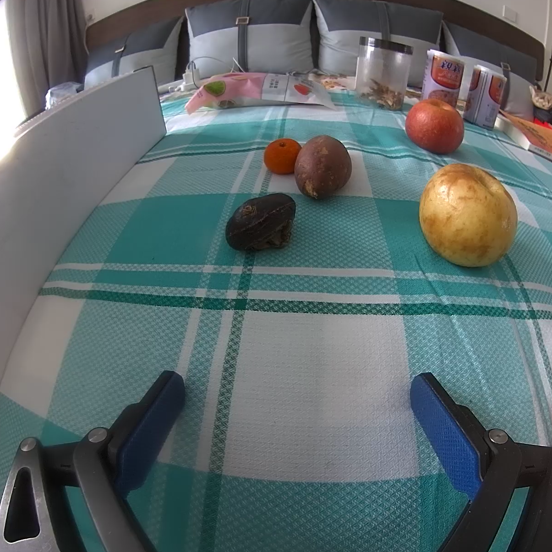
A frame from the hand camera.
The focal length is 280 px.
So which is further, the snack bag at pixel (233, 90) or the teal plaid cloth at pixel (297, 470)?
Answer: the snack bag
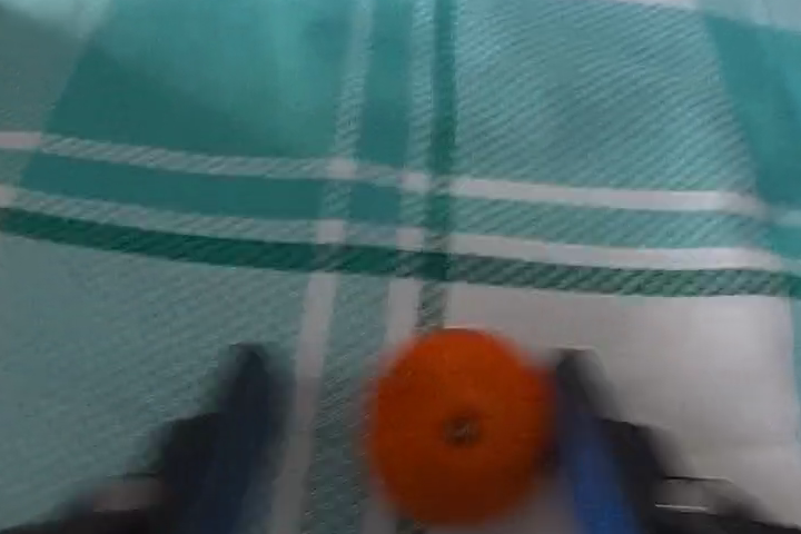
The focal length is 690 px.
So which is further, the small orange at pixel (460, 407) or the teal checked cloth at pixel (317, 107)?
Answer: the teal checked cloth
